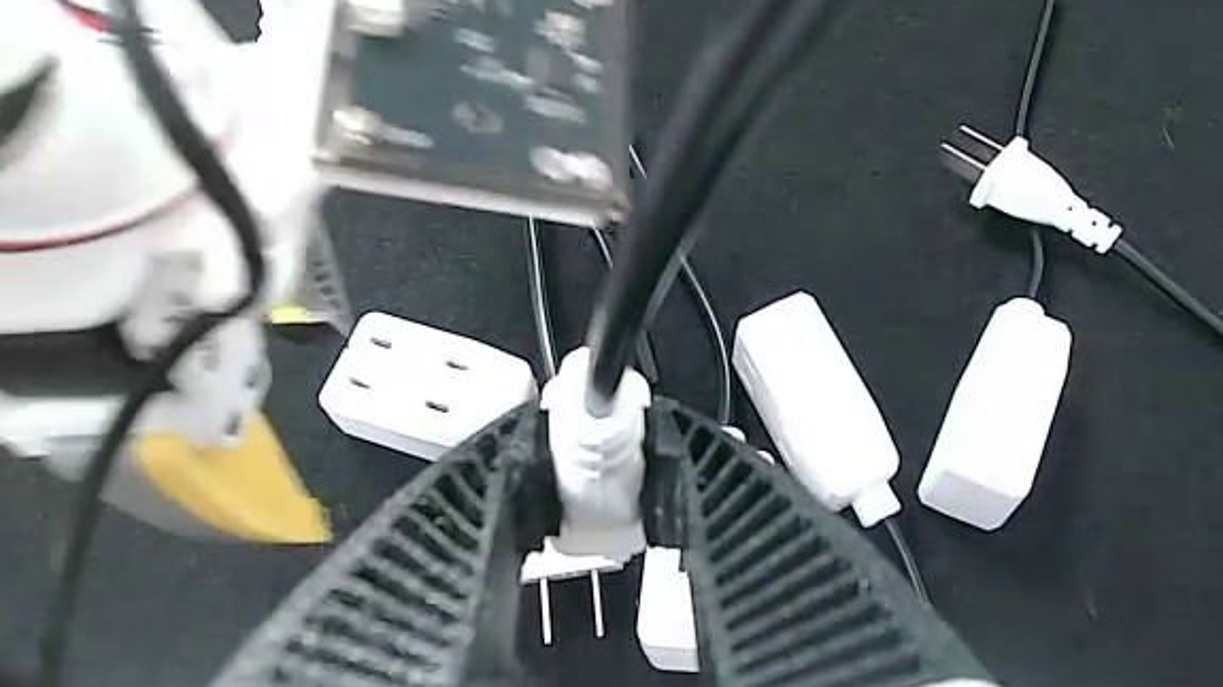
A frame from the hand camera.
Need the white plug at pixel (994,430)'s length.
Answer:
about 5.5 cm
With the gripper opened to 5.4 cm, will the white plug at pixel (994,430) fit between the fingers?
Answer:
yep
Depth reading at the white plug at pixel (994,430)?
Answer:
about 21.9 cm
